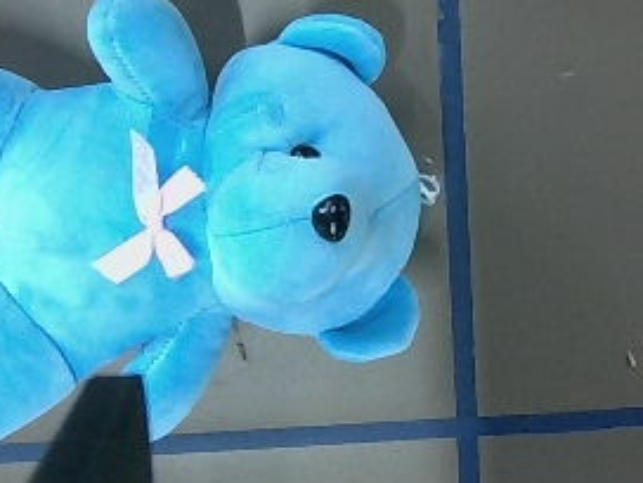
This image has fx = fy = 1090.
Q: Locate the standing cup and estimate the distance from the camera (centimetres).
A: no standing cup in this image
